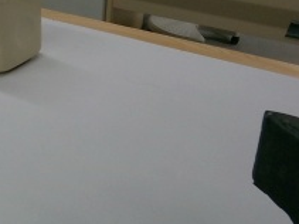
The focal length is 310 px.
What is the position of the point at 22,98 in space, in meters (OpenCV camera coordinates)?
(-0.119, -0.013, 0.272)

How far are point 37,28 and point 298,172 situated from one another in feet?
0.984

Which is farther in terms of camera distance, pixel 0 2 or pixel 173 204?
pixel 0 2

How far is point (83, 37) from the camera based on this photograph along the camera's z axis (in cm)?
40.9

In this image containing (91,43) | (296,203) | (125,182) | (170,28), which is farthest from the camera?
(170,28)

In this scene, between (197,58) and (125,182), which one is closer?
(125,182)

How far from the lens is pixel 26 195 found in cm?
18.7

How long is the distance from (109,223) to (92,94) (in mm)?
144

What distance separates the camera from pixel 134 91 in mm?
313

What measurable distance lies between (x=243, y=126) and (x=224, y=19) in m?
1.214

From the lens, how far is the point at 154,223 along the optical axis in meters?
0.190

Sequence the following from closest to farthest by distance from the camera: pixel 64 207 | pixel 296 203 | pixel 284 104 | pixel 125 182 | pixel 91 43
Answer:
pixel 296 203 → pixel 64 207 → pixel 125 182 → pixel 284 104 → pixel 91 43

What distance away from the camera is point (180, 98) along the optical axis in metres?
0.314

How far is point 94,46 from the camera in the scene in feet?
1.289

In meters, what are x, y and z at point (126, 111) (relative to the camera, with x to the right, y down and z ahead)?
(-0.022, -0.001, 0.281)

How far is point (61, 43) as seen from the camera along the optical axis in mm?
385

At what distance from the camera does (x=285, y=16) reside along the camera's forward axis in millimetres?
1330

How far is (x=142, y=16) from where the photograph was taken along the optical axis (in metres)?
2.022

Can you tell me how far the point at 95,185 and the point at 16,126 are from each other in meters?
0.088

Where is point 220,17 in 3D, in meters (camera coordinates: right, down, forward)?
(0.299, -0.412, 1.410)

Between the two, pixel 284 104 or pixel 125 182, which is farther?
pixel 284 104

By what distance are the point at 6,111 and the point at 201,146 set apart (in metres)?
0.167

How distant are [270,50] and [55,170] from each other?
2.050 meters
